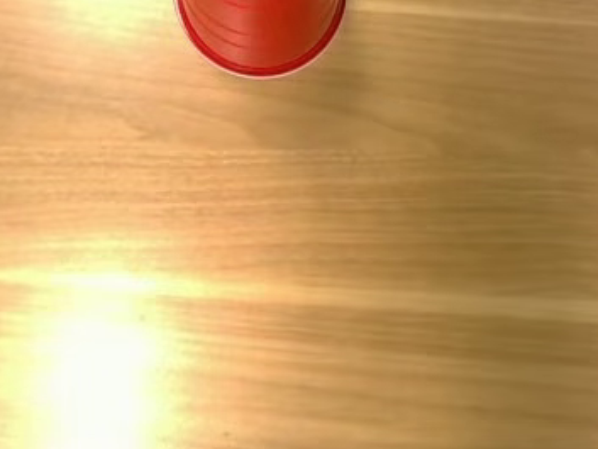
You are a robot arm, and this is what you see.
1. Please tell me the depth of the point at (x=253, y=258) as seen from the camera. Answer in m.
0.371 m.
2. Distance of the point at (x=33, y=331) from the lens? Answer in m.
0.361 m.
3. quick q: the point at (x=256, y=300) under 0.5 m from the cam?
Yep.
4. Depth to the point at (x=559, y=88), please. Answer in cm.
38.7 cm.
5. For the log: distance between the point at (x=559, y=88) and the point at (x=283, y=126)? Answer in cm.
15.8 cm.
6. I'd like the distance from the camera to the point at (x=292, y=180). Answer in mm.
374 mm.
